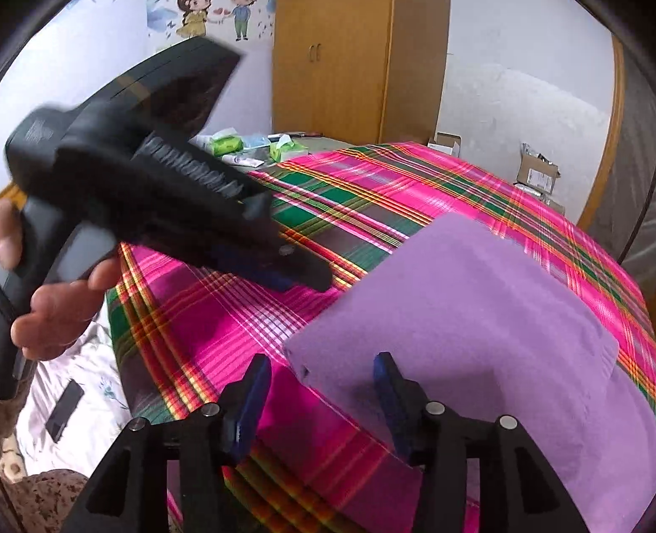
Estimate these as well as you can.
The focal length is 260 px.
[request] Find the distance between the spot at pixel (310, 128) and the folded purple garment seen at (472, 315).
[reply] around 53.9 inches
[request] Do you think the folded purple garment seen at (472, 315) or the spot at pixel (258, 388) is closer to the camera?
[reply] the spot at pixel (258, 388)
[request] What's the camera's distance to the spot at pixel (398, 148)?
[reply] around 21.4 inches
[request] What is the distance between the camera and the spot at pixel (434, 123)?
[reply] around 49.4 inches
[request] how far away is the spot at pixel (310, 128) from the camera in this shot
[reply] around 49.5 inches
[request] Compare the depth of the spot at pixel (367, 344) and the spot at pixel (413, 126). Which is farther?
[reply] the spot at pixel (413, 126)
